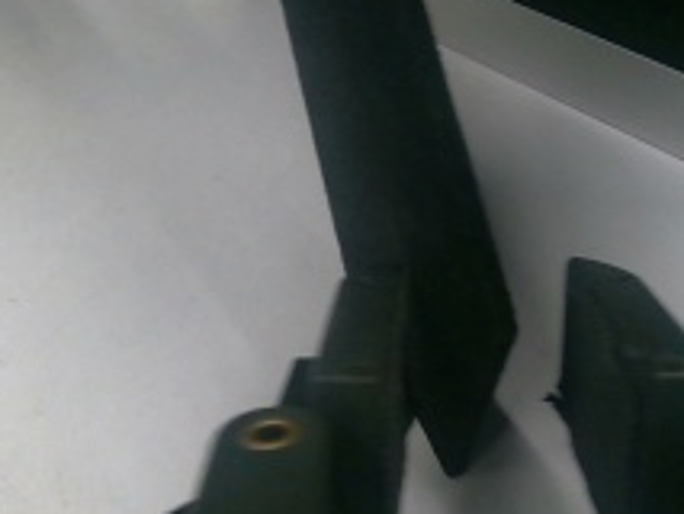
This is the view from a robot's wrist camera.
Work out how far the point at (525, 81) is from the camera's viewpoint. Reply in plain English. 16.5 cm, roughly.
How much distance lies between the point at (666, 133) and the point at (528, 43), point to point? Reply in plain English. About 3.6 cm apart.
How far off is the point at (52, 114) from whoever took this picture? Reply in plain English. The camera is 18.8 cm from the point at (52, 114).
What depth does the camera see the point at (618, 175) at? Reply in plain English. Its depth is about 14.8 cm.
